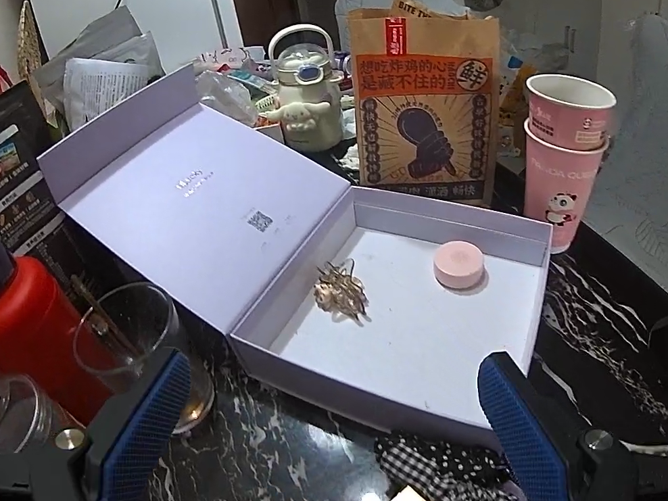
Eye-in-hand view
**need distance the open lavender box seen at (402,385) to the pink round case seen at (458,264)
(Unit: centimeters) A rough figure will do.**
Best guess: 13 cm.

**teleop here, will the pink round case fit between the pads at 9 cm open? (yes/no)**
Yes

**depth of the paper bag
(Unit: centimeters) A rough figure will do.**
41 cm, roughly.

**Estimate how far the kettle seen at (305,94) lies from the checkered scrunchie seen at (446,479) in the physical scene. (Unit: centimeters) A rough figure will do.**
That's roughly 51 cm.

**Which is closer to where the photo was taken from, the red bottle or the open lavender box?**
That's the red bottle.

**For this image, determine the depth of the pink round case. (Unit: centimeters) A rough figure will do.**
39 cm or so.

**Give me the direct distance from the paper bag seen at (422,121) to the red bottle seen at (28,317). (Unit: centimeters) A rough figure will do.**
It's about 40 cm.

